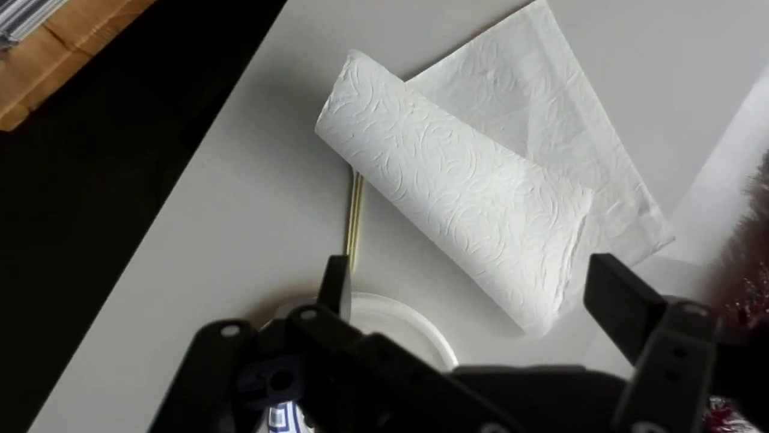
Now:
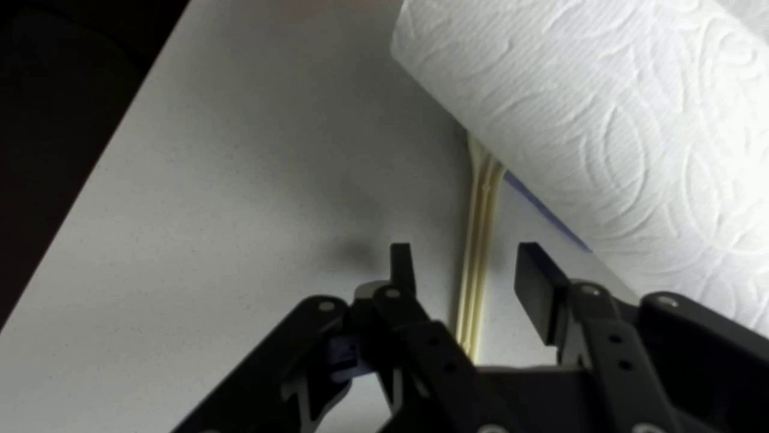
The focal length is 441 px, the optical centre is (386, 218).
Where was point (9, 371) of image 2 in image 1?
[146, 257]
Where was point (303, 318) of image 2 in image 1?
on the gripper
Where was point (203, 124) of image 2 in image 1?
[236, 148]
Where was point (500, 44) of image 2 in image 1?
[350, 133]
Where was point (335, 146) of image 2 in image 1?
[295, 159]
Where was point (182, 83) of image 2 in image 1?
[227, 130]
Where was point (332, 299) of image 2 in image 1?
on the gripper
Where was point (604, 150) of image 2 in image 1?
[387, 167]
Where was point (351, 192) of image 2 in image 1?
[302, 179]
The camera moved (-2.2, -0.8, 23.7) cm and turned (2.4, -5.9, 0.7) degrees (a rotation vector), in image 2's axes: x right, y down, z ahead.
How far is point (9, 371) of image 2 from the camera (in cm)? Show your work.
In image 1: (146, 257)
Lens distortion: small
With the camera's turn undone = (146, 257) rotated by (-2.4, 5.9, -0.7) degrees = (202, 276)
Parallax in x = 202 − 9 = 193 px
Pixels from centre = 202 − 386 = -184 px
Depth = (focal length × move right − pixels from centre × move ahead) ÷ parallax = (441 × (-2.2) − (-184) × 23.7) ÷ 193 = (-970.2 − (-4360.8)) ÷ 193 = 3390.6 ÷ 193 = 17.6 cm
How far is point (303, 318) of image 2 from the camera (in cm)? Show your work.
In image 1: it moves with the camera, so can't triangulate
Depth ≈ 11.3 cm
